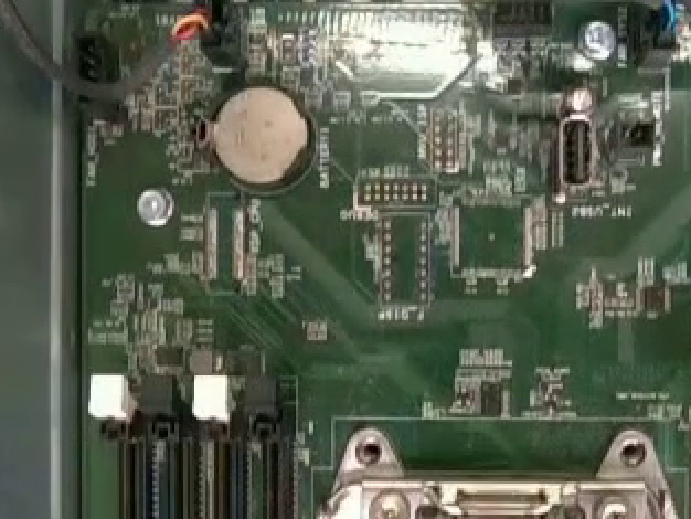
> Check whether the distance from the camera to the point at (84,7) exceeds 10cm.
yep
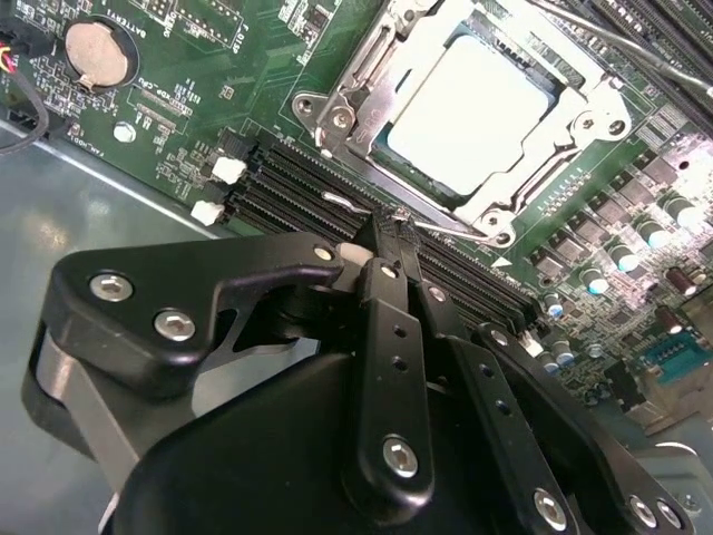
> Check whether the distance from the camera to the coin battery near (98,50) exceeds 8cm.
yep
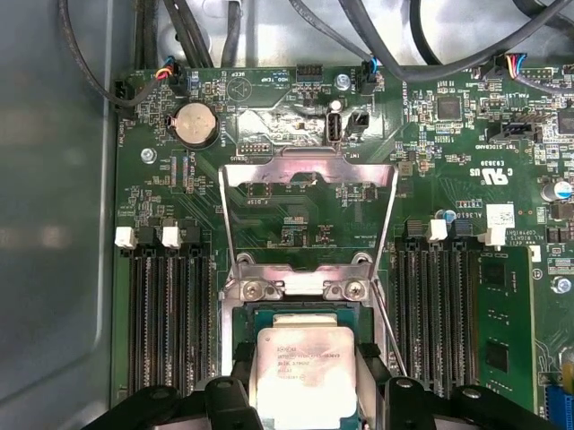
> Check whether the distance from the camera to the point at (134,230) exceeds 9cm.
yep
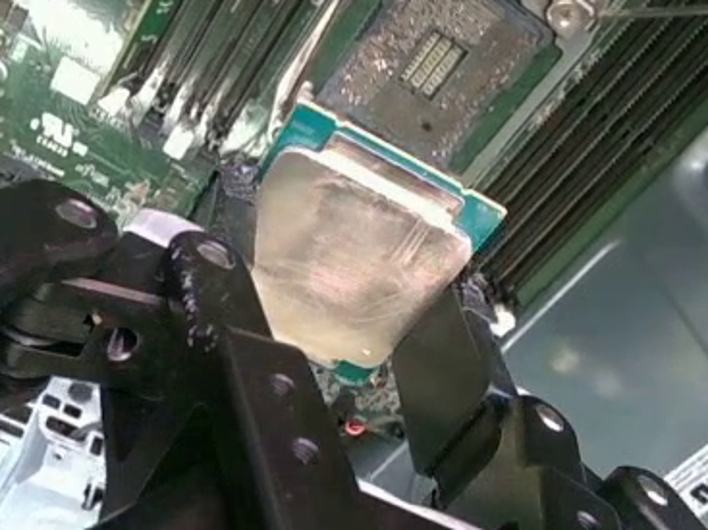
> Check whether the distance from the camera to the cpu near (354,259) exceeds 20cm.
nope
